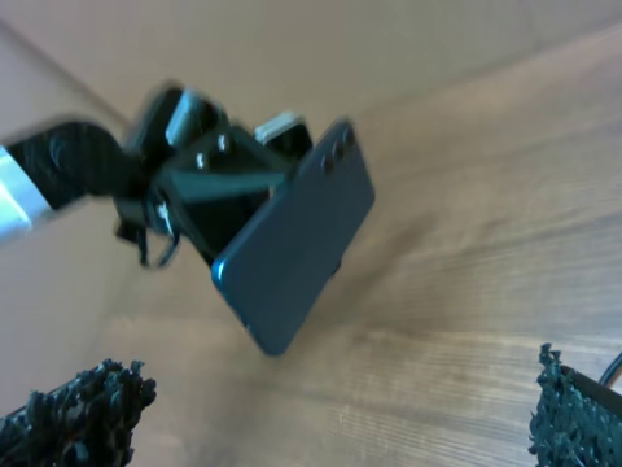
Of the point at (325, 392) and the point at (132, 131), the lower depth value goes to the point at (132, 131).
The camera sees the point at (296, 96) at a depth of 731 mm.
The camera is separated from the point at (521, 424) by 304 mm.
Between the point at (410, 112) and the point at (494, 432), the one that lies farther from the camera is the point at (410, 112).
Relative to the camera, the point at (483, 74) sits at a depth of 556 mm.
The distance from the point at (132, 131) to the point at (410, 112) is 406 mm.
